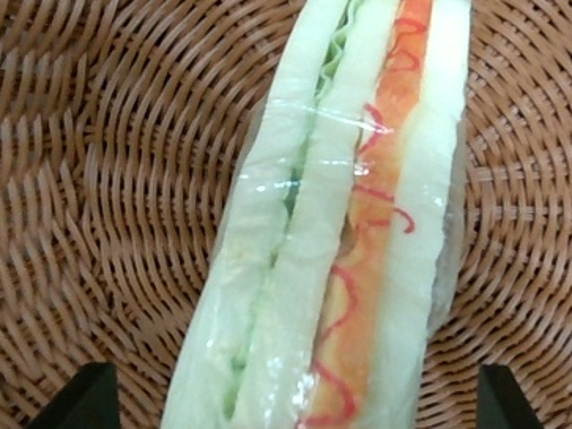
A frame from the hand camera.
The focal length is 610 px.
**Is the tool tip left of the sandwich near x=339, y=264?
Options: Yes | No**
Yes

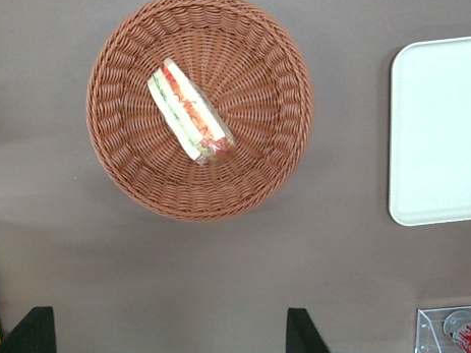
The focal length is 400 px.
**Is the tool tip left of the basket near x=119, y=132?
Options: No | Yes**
No

